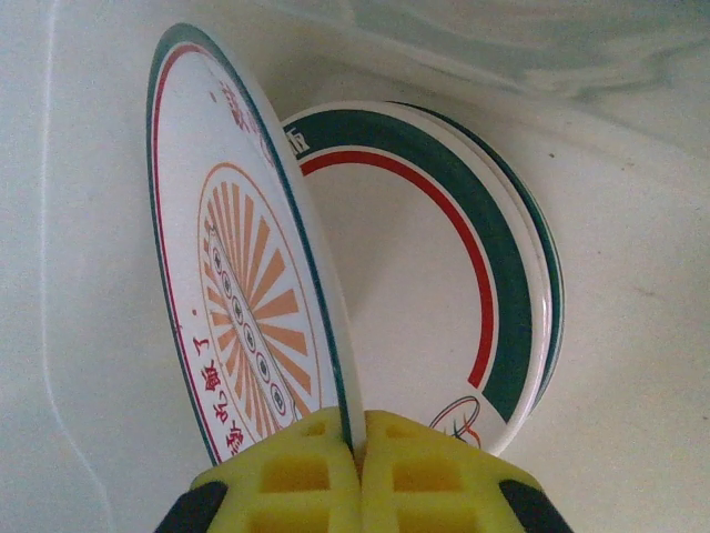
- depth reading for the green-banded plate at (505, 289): 15.6 cm
